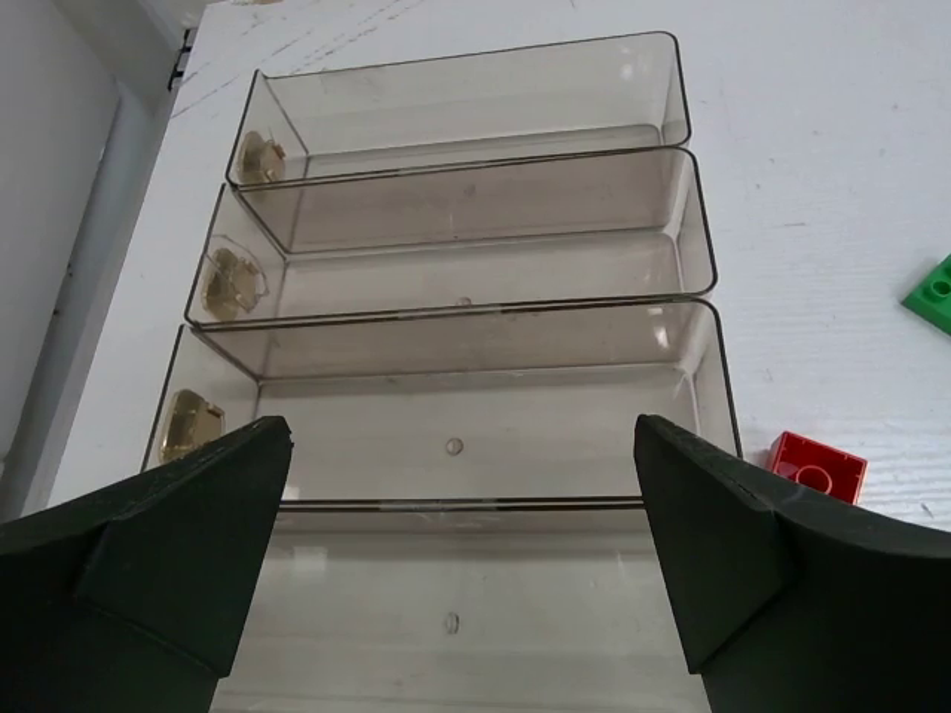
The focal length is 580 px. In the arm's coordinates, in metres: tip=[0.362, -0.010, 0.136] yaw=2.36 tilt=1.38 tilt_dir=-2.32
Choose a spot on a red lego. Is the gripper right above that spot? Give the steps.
Red lego: pixel (829, 471)
Going straight down, the gripper lands at: (504, 514)
Offset right in the image ≈ 0.128 m
Offset up in the image ≈ 0.012 m
Image right, in the arm's axes = (cos(yaw), sin(yaw)) = (cos(2.36), sin(2.36)) = (-0.710, 0.704)
Image up, in the arm's axes = (-sin(yaw), cos(yaw)) = (-0.704, -0.710)
Move = offset right × image right + offset up × image up = 0.128 × (-0.710, 0.704) + 0.012 × (-0.704, -0.710) = (-0.099, 0.082) m
New position = tip + move = (0.362, -0.010) + (-0.099, 0.082) = (0.263, 0.072) m
Distance to move = √((-0.099)² + 0.082²) = 0.129 m
Lined up (within 0.02 m)? 0.129 ≥ 0.02, so no
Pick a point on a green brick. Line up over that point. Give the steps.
Green brick: pixel (929, 300)
Going straight down, the gripper lands at: (504, 514)
Offset right in the image ≈ 0.196 m
Offset up in the image ≈ 0.091 m
Image right, in the arm's axes = (cos(yaw), sin(yaw)) = (cos(2.36), sin(2.36)) = (-0.710, 0.704)
Image up, in the arm's axes = (-sin(yaw), cos(yaw)) = (-0.704, -0.710)
Move = offset right × image right + offset up × image up = 0.196 × (-0.710, 0.704) + 0.091 × (-0.704, -0.710) = (-0.203, 0.073) m
New position = tip + move = (0.362, -0.010) + (-0.203, 0.073) = (0.159, 0.063) m
Distance to move = √((-0.203)² + 0.073²) = 0.216 m
Lined up before moving (within 0.02 m)? 0.216 ≥ 0.02, so no
